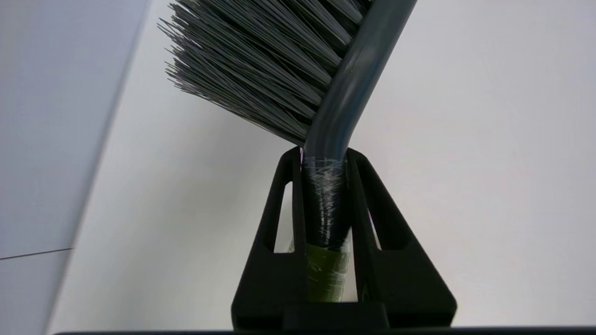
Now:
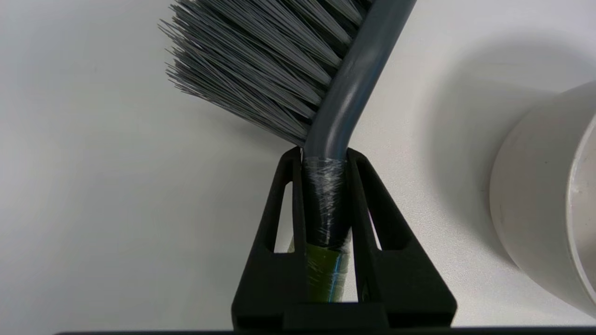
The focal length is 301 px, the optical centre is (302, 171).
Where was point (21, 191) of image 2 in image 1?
[107, 250]
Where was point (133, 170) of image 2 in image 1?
[151, 244]
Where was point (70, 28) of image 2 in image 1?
[134, 179]
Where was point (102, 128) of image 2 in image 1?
[141, 224]
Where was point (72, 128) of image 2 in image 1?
[129, 223]
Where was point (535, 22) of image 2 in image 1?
hidden
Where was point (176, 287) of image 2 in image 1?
[161, 301]
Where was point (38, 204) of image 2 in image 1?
[112, 256]
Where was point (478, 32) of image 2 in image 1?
hidden
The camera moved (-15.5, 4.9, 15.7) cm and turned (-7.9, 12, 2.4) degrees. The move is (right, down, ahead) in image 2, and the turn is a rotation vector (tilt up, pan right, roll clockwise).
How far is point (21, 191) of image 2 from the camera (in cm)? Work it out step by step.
Same point in image 1: (107, 250)
Lens distortion: small
With the camera's turn undone = (107, 250) rotated by (7.9, -12, -2.4) degrees = (14, 227)
Disparity in y = 227 - 191 = 36 px
Pixels from centre = 227 - 171 = 56 px
Depth = (focal length * move down - pixels from centre * move ahead) / disparity = (301 * 4.9 - 56 * 15.7) / 36 = (1474.9 - 879.2) / 36 = 595.7 / 36 = 16.5 cm
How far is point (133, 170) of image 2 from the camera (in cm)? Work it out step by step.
Same point in image 1: (151, 244)
Lens distortion: small
With the camera's turn undone = (151, 244) rotated by (7.9, -12, -2.4) degrees = (70, 216)
Disparity in x = 70 - 133 = -63 px
Pixels from centre = 70 - 302 = -232 px
Depth = (focal length * move right - pixels from centre * move ahead) / disparity = (301 * (-15.5) - (-232) * 15.7) / (-63) = (-4665.5 - (-3642.4)) / (-63) = -1023.1 / (-63) = 16.2 cm
